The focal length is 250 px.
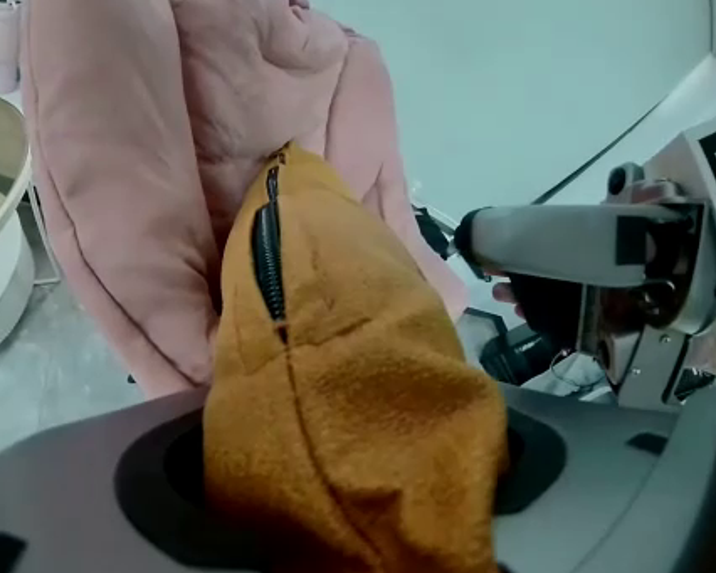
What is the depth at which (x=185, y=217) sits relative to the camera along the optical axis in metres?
0.138

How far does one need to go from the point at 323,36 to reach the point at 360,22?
1.166ft

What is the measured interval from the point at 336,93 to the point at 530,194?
4.134 feet

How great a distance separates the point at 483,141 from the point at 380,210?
25.90 inches

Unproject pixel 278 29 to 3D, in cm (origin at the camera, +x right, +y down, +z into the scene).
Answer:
(-8.6, -28.9, 19.5)

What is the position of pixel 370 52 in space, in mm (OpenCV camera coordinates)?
(35, -482, 403)

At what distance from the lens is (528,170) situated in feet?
3.393

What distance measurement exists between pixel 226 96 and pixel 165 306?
8.65 inches

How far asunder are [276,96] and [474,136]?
0.851 metres

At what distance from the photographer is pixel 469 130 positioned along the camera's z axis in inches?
31.41

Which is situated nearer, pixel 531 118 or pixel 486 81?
pixel 486 81

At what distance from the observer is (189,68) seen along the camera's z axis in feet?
0.485

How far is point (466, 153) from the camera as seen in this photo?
89.5 centimetres

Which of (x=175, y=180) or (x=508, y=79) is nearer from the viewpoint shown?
(x=175, y=180)

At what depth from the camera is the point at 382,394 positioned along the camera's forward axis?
0.074m

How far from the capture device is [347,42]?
342 millimetres

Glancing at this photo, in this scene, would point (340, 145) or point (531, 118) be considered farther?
point (531, 118)

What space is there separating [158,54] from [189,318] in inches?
6.53

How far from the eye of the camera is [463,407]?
0.073 meters

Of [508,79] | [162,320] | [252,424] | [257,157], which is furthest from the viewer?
[508,79]

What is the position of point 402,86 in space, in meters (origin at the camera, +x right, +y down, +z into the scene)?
(0.144, -0.593, 0.624)

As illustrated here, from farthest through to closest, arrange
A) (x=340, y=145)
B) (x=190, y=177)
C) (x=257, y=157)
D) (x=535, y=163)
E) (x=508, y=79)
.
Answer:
1. (x=535, y=163)
2. (x=508, y=79)
3. (x=340, y=145)
4. (x=257, y=157)
5. (x=190, y=177)

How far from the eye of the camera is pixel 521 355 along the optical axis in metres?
1.699
